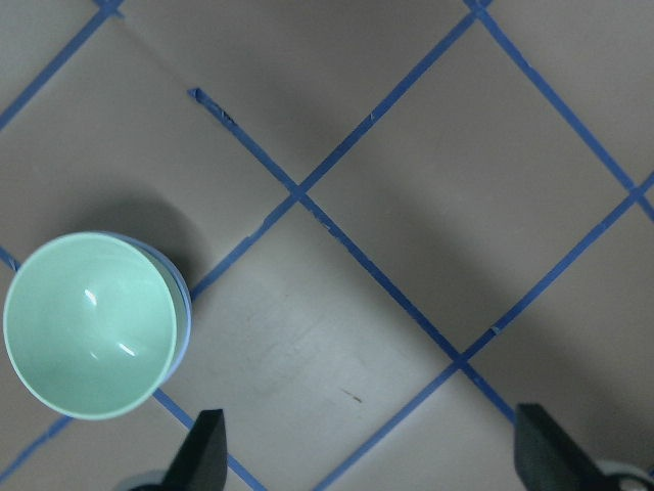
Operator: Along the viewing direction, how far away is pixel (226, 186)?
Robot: roughly 44.6 centimetres
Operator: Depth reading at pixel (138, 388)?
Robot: roughly 39.9 centimetres
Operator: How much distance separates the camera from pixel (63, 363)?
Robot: roughly 40.0 centimetres
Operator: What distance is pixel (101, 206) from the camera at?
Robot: roughly 43.8 centimetres
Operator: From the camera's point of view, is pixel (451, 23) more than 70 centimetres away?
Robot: no
